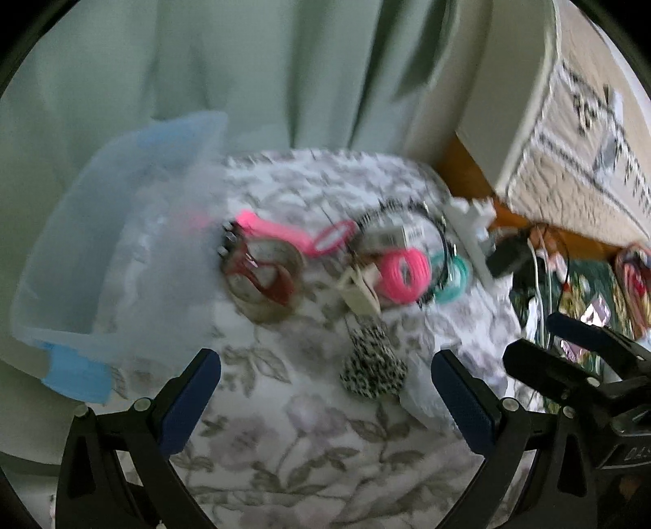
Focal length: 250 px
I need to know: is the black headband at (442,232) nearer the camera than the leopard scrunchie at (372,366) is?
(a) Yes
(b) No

(b) No

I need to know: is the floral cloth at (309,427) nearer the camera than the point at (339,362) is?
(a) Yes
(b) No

(a) Yes

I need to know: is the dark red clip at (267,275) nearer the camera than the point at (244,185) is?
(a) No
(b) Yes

(b) Yes

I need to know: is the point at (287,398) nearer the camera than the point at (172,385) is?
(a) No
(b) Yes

(a) No

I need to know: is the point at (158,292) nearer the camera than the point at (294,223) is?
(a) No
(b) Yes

(b) Yes

